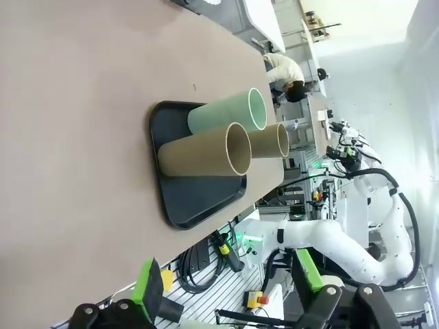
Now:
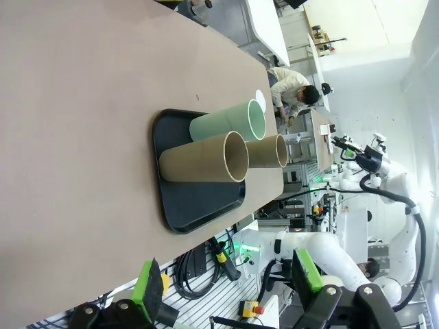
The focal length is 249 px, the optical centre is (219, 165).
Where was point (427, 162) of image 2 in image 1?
[425, 147]
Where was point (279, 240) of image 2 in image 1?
[282, 230]
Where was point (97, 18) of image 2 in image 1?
[86, 10]
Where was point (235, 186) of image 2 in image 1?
[237, 178]
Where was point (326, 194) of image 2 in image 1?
[326, 179]
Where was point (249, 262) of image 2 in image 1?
[252, 252]
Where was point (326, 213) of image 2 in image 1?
[326, 199]
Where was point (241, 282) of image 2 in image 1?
[244, 273]
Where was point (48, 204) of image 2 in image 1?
[44, 209]
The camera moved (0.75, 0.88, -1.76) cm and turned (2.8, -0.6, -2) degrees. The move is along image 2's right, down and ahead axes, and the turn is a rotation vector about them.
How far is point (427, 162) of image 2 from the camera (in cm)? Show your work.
In image 1: (425, 147)
Lens distortion: too large to triangulate
Estimated depth ≈ 311.0 cm
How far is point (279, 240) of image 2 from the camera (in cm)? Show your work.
In image 1: (282, 230)
Lens distortion: small
Corrected for the turn = (282, 230) rotated by (-2.8, 0.6, 2) degrees = (283, 246)
Disparity in y = 246 − 240 = 6 px, too small to triangulate
Estimated depth ≈ 92.1 cm
